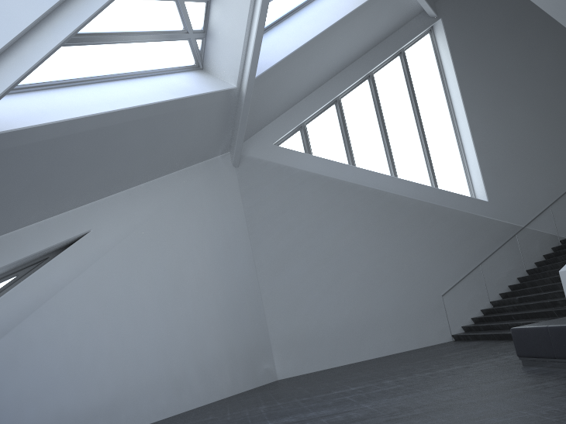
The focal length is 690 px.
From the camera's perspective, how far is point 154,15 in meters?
13.7

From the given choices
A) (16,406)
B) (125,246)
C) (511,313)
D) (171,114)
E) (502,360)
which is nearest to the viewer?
(16,406)

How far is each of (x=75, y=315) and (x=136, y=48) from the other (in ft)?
18.1

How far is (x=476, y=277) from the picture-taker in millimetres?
19934

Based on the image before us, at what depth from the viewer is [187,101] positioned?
564 inches

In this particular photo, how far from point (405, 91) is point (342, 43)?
3.31 meters

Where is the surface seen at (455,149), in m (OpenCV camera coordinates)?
(5.27, -1.89, 21.47)

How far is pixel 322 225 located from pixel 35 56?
35.4ft

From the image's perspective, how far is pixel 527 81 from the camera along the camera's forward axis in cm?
2232

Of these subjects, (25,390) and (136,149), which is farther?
(136,149)

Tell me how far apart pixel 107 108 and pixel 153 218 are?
117 inches

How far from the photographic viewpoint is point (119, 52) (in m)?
13.2

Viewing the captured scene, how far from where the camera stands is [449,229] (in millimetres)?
19969

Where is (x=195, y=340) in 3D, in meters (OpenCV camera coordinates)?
(-1.84, 2.71, 14.34)

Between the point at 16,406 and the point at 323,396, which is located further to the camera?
the point at 323,396

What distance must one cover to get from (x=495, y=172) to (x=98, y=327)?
13.7 m

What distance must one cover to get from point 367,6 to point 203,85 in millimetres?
5898

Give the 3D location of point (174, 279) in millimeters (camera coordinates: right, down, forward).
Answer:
(-2262, 1411, 14237)

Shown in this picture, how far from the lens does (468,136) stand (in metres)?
21.2

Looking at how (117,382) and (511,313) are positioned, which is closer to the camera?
(117,382)

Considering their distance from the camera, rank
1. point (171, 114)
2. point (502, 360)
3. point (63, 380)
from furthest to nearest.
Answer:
point (171, 114) > point (502, 360) > point (63, 380)

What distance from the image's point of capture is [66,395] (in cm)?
1070

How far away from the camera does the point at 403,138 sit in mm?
20892
